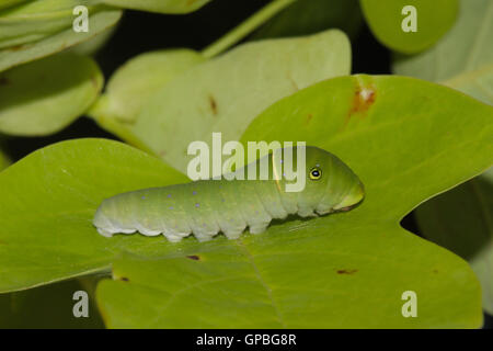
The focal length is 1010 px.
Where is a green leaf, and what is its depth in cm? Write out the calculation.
Location: (333, 244)
Opposite edges: (110, 326), (491, 128)
Span in pixels = sqrt((491 - 110)^2 + (326 - 128)^2) = 429 px
Actual span ≈ 6.2 cm
Depth = focal length * actual span / span in pixels = 1010 * 6.2 / 429 = 14.6 cm
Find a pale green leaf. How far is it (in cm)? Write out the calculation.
Location: (234, 91)
Opposite edges: (138, 137), (346, 38)
Span in pixels = sqrt((346 - 138)^2 + (137 - 38)^2) = 230 px
Actual span ≈ 4.1 cm
Depth = focal length * actual span / span in pixels = 1010 * 4.1 / 230 = 18.0 cm
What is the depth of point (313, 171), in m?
0.160
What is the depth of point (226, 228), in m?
0.160
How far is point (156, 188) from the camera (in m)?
0.163
